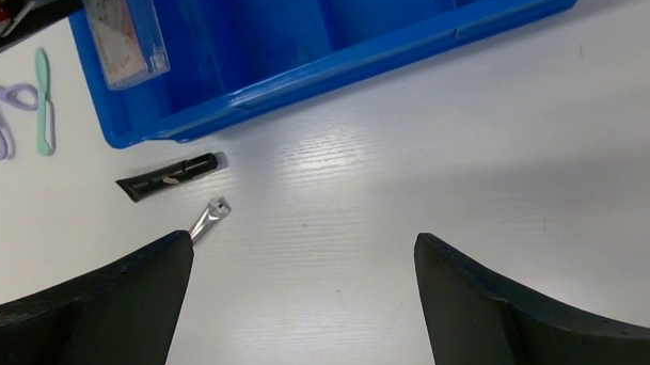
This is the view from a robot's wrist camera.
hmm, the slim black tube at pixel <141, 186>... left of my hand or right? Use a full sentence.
To line up with the slim black tube at pixel <141, 186>, the gripper must shift left.
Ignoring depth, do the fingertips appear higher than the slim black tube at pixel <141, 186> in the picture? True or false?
False.
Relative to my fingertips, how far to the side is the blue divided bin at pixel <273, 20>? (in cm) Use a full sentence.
The side-to-side move that centers the gripper on the blue divided bin at pixel <273, 20> is 3.2 centimeters left.
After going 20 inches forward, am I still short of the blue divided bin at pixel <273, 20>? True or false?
false
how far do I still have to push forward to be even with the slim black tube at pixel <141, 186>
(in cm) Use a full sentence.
Counting only the direction the gripper points, the slim black tube at pixel <141, 186> is ahead of the jaw tips by 16.1 centimeters.
